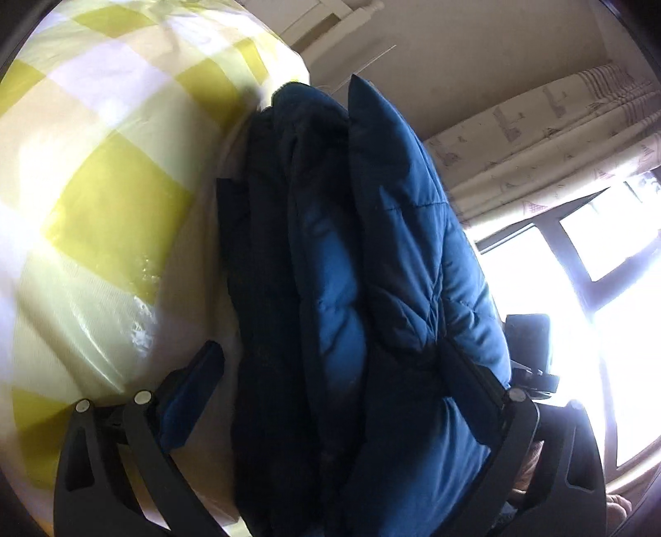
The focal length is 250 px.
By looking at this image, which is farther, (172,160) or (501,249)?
(501,249)

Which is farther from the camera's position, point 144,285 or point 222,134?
point 222,134

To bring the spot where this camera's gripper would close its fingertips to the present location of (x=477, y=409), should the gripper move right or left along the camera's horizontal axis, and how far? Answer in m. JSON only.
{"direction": "right", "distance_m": 0.054}

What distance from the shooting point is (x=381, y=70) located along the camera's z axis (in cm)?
93.7

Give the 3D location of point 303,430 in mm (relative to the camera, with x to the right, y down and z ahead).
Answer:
(-11, 69, 96)

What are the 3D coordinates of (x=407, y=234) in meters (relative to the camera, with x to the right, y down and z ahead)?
(0.033, -0.015, 0.102)

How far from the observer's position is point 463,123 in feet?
3.180

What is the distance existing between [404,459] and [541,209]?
1070 mm

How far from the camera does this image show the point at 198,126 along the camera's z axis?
4.39 inches

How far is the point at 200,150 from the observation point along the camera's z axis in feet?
0.373

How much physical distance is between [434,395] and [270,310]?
0.080m

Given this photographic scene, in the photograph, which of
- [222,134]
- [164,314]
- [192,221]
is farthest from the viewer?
[222,134]

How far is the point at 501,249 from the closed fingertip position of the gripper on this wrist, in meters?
1.400

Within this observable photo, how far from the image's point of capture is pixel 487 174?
897mm

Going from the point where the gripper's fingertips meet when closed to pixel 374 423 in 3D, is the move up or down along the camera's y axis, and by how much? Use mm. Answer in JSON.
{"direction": "down", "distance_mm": 27}

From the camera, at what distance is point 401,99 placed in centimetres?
107.7

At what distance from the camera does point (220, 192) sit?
0.408ft

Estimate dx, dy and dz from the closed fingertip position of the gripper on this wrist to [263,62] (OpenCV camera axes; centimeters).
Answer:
(-7.4, -27.3, 8.0)

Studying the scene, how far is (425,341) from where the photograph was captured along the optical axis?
101mm

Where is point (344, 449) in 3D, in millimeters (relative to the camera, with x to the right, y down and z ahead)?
(6, 74, 88)

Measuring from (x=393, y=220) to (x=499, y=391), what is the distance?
7.8cm

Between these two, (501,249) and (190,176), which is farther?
(501,249)

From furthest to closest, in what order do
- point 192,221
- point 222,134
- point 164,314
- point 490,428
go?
point 222,134 → point 192,221 → point 164,314 → point 490,428

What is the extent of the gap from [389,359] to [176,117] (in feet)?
0.513

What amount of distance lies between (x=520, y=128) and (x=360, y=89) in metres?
1.331

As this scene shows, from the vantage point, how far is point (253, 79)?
180 millimetres

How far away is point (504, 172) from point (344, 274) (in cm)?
113.9
